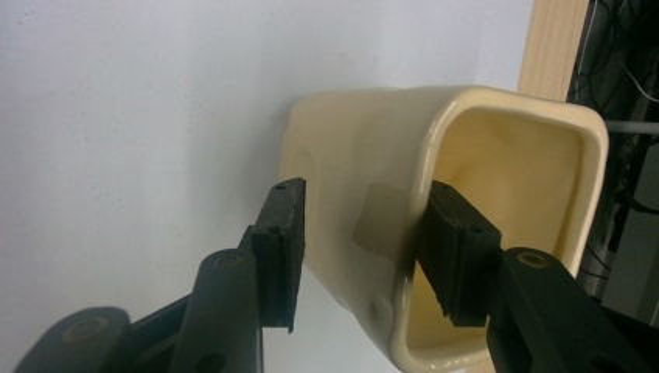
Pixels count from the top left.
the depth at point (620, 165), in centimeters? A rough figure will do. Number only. 158
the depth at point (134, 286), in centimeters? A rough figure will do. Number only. 16
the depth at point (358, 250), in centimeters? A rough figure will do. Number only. 9
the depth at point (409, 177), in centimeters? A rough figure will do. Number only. 7
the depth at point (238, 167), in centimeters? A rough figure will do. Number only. 17
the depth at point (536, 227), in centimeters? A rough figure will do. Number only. 13
